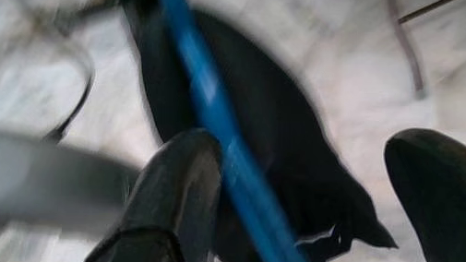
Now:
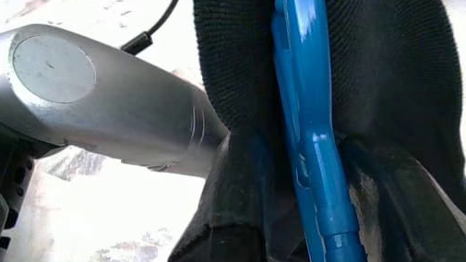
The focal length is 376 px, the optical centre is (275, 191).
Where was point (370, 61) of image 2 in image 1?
[244, 126]
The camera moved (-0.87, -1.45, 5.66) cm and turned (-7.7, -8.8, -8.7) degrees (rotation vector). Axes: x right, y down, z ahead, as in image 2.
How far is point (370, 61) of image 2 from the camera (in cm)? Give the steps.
In image 1: (244, 126)
Lens distortion: small
With the camera's turn undone = (244, 126) rotated by (7.7, 8.8, 8.7) degrees = (316, 73)
Shift in x = 316 − 370 = -54 px
Pixels from centre = 316 − 275 = 41 px
Depth = (focal length × move right − pixels from centre × move ahead) / shift = (376 × (-0.87) − 41 × 5.66) / (-54) = (-327.12 − 232.06) / (-54) = -559.18 / (-54) = 10.4 cm
